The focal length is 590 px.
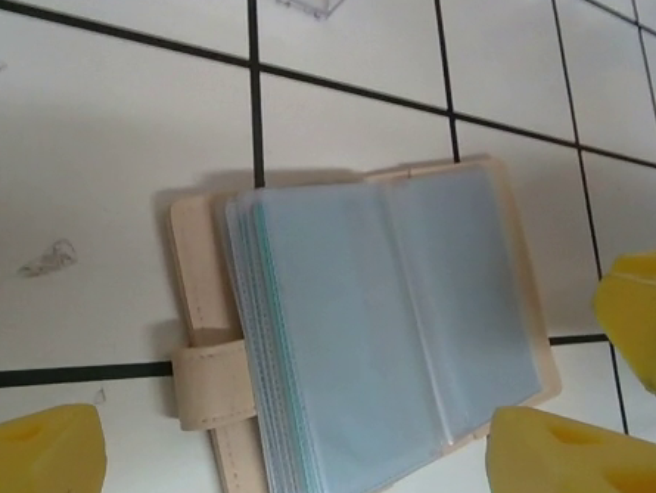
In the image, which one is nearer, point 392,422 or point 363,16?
point 392,422

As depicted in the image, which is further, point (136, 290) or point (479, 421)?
point (479, 421)

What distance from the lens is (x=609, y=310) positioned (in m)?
0.196

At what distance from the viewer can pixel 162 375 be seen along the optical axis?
0.161 meters

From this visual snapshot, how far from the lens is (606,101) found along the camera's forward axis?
0.347 meters

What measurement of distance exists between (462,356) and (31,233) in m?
0.154

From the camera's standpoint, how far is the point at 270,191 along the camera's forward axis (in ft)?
0.571

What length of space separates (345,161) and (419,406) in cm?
9.0

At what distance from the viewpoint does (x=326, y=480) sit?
0.170 m

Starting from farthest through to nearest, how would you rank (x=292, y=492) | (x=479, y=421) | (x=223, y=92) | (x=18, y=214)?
(x=479, y=421) > (x=223, y=92) > (x=292, y=492) > (x=18, y=214)

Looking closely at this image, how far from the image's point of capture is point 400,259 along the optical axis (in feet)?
0.677

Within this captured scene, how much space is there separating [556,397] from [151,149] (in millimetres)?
205

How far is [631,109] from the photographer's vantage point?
364mm

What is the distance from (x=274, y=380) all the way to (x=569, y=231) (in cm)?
19.4

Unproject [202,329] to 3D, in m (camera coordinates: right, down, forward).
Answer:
(-0.036, 0.024, 0.165)

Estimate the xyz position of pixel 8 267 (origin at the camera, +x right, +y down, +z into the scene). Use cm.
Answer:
(-8.0, 0.5, 14.1)

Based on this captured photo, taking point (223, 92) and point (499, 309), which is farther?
point (499, 309)

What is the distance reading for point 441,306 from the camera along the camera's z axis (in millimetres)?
220

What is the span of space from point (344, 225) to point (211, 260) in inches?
1.77

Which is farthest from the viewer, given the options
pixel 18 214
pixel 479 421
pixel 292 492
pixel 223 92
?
pixel 479 421

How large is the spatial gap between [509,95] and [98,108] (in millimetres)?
203

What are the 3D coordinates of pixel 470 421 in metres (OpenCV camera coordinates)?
(0.053, 0.064, 0.222)

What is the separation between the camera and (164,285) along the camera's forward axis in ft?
0.543
